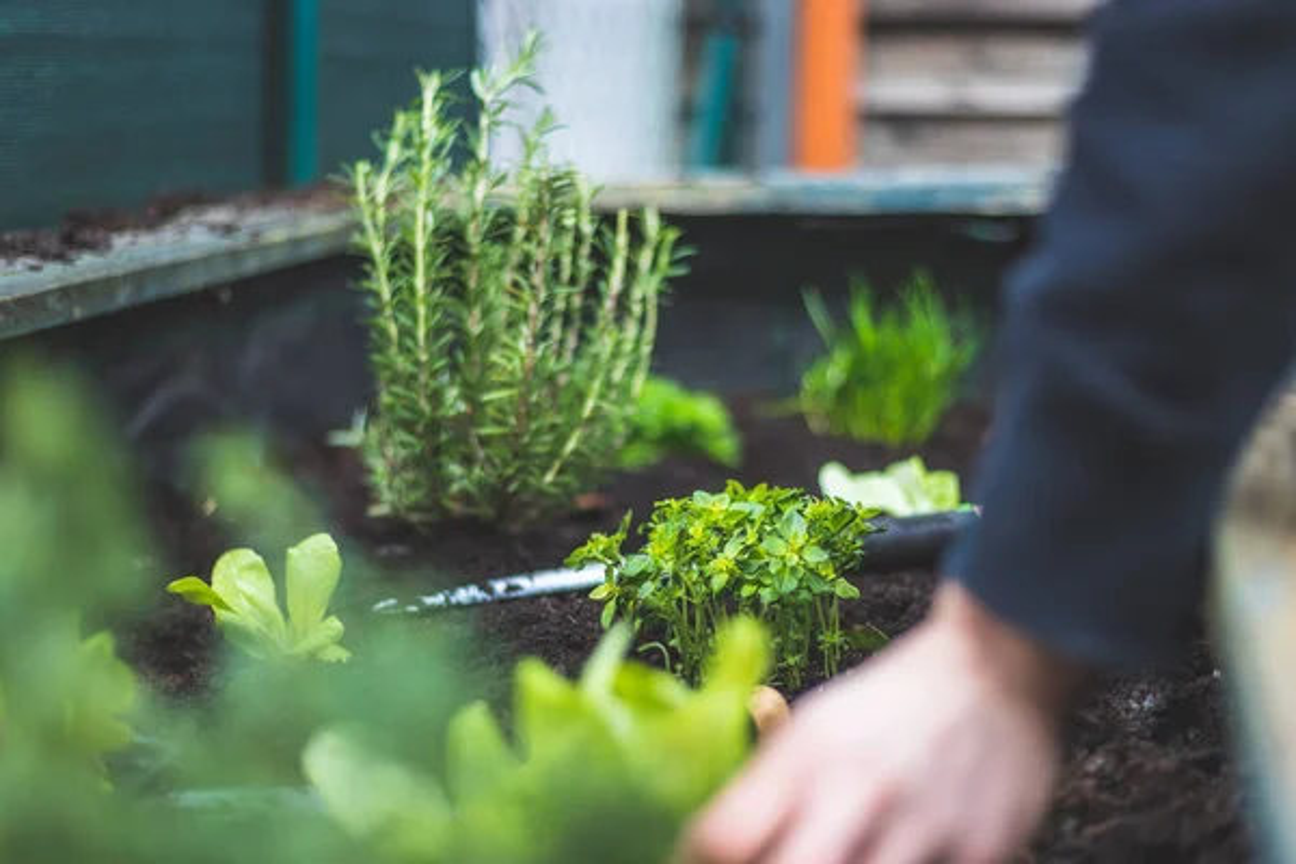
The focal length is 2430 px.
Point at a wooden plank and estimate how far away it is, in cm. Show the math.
Location: (847, 193)
Endpoints: (597, 201), (1050, 184)
Size in the image = sqrt((1050 - 597)^2 + (201 - 184)^2) = 453 px
True size ≈ 47.7 cm
Depth = focal length * true size / size in the image = 2430 * 47.7 / 453 = 255.9 cm
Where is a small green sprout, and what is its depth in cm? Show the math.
Location: (260, 601)
Endpoints: (167, 586), (340, 621)
Size in the image = sqrt((340 - 167)^2 + (621 - 586)^2) = 177 px
True size ≈ 8.4 cm
Depth = focal length * true size / size in the image = 2430 * 8.4 / 177 = 115.3 cm
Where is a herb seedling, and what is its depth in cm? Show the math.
Location: (737, 573)
Endpoints: (569, 564), (858, 562)
Size in the image = sqrt((858 - 569)^2 + (564 - 562)^2) = 289 px
True size ≈ 14.3 cm
Depth = focal length * true size / size in the image = 2430 * 14.3 / 289 = 120.2 cm
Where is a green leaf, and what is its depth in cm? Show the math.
Location: (312, 584)
Endpoints: (301, 642), (320, 534)
Size in the image = sqrt((320 - 301)^2 + (642 - 534)^2) = 110 px
True size ≈ 5.2 cm
Depth = focal length * true size / size in the image = 2430 * 5.2 / 110 = 114.9 cm
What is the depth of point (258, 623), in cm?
116.6
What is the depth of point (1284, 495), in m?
0.914
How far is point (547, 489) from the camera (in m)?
1.589
